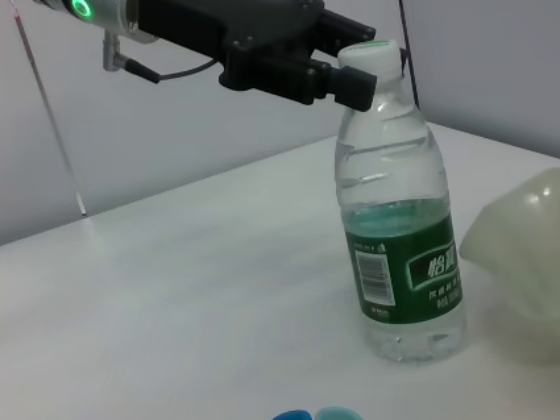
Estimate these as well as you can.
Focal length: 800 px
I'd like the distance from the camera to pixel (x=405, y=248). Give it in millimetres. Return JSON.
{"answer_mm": 423}
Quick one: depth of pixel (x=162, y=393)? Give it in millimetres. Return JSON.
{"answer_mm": 483}
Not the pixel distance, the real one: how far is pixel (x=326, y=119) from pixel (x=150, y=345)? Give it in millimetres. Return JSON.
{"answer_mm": 444}
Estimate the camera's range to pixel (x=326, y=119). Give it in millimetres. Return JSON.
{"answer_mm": 915}
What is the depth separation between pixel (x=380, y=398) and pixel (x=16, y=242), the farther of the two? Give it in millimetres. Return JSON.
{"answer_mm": 378}
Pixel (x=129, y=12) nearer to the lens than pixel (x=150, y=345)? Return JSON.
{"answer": true}
